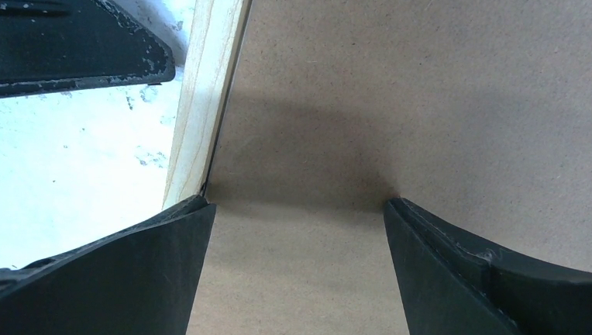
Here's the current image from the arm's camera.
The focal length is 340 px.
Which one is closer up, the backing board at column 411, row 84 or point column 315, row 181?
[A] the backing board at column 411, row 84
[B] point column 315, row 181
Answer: [A] the backing board at column 411, row 84
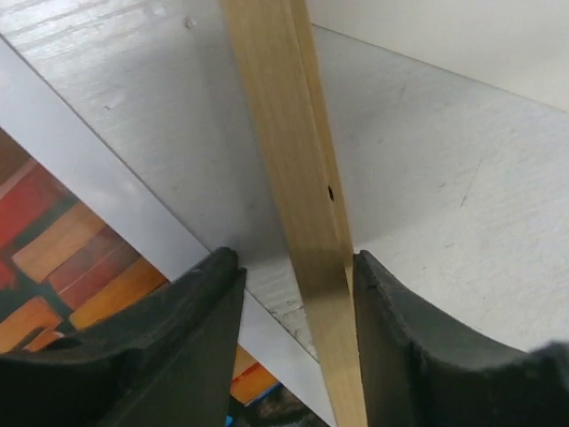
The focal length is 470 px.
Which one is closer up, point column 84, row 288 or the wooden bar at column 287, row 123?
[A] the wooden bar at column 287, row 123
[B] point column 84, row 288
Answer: [A] the wooden bar at column 287, row 123
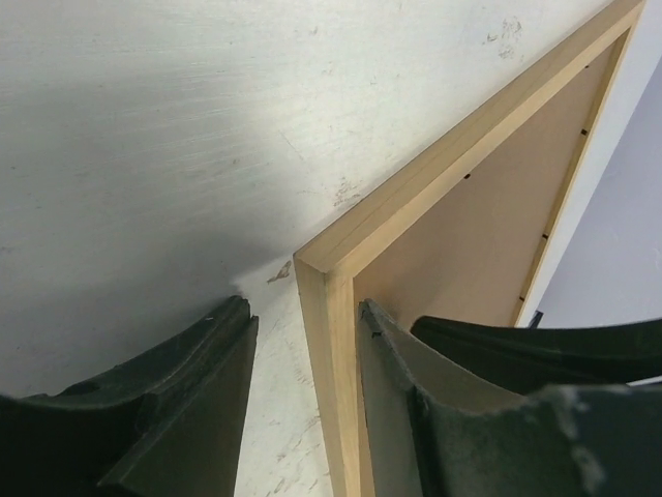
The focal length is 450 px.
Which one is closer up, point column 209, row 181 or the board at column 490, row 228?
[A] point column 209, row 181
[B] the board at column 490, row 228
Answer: [A] point column 209, row 181
